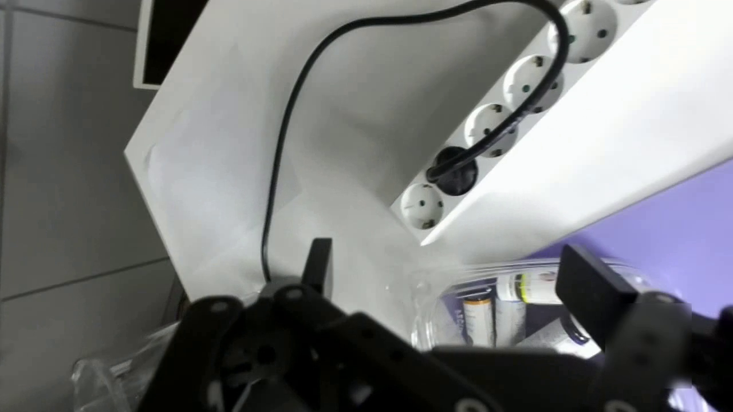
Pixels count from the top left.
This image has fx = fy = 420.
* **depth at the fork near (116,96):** Not found
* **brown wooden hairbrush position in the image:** Can't see any brown wooden hairbrush
